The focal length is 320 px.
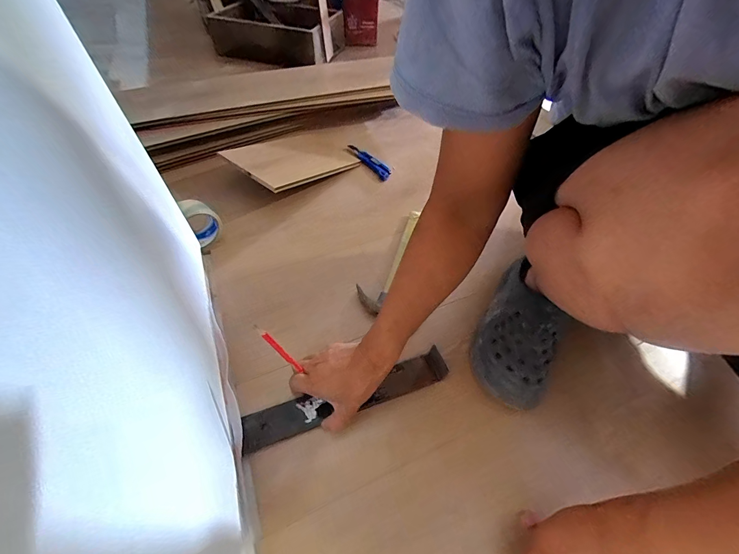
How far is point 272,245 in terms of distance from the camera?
2.220 feet

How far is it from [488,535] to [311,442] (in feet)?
0.822

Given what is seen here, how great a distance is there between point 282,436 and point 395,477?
165 mm

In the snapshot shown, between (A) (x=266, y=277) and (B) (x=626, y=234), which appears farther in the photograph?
(A) (x=266, y=277)

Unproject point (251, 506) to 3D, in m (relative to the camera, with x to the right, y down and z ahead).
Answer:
(-0.148, 0.288, 0.402)

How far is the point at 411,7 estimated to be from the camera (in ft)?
0.741

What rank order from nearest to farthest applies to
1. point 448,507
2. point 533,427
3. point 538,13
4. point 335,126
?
point 538,13, point 448,507, point 533,427, point 335,126

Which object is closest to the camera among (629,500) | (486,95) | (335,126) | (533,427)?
(486,95)

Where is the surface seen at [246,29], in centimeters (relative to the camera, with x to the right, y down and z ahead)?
(-44.2, -88.8, 115.2)

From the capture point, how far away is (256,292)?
603mm

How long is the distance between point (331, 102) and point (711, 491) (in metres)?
0.975

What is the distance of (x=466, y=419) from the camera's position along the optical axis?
1.596ft

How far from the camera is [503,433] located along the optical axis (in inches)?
18.87

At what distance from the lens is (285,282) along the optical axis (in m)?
0.620

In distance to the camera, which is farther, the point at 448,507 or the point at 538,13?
the point at 448,507

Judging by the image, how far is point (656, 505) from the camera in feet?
0.897

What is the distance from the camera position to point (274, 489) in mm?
417

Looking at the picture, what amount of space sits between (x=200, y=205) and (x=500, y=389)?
0.617m

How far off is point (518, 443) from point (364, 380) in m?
0.253

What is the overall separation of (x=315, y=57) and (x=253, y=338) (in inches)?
38.82

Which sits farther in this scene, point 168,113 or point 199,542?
point 168,113

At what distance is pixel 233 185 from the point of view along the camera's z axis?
2.584 ft

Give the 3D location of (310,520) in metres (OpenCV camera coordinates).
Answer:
(-0.074, 0.304, 0.401)
